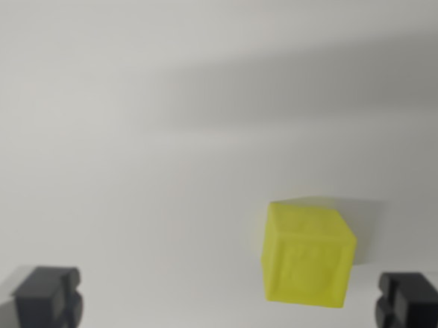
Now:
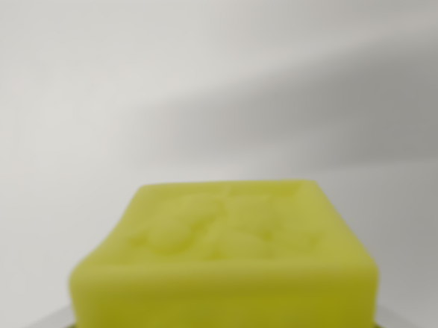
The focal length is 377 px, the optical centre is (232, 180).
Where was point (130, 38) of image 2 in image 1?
[232, 135]
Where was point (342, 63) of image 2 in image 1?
[399, 174]
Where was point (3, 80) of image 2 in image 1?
[121, 155]
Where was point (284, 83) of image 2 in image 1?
[350, 183]
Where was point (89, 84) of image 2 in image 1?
[192, 166]
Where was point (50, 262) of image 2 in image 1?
[131, 299]
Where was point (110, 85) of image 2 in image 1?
[208, 168]
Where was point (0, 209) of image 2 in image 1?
[97, 253]
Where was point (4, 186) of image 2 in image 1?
[105, 236]
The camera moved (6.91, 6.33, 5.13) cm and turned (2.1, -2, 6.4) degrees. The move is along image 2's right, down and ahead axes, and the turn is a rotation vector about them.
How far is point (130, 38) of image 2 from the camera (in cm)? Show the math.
Match in image 1: (232, 135)
Lens distortion: small
Without the rotation = (232, 135) rotated by (-2.1, 2, -6.4) degrees = (241, 148)
Parallax in x = 241 - 130 = 111 px
Pixels from centre = 241 - 232 = 9 px
Depth = (focal length × move right - pixels from centre × move ahead) / parallax = (377 × 6.91 - 9 × 5.13) / 111 = (2605.07 - 46.17) / 111 = 2558.9 / 111 = 23.1 cm
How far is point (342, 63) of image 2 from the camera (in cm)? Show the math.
Match in image 1: (399, 174)
Lens distortion: small
Without the rotation = (399, 174) rotated by (-2.1, 2, -6.4) degrees = (414, 168)
Parallax in y = 168 - 63 = 105 px
Pixels from centre = 168 - 180 = -12 px
Depth = (focal length × move down - pixels from centre × move ahead) / parallax = (377 × 6.33 - (-12) × 5.13) / 105 = (2386.41 - (-61.56)) / 105 = 2447.97 / 105 = 23.3 cm
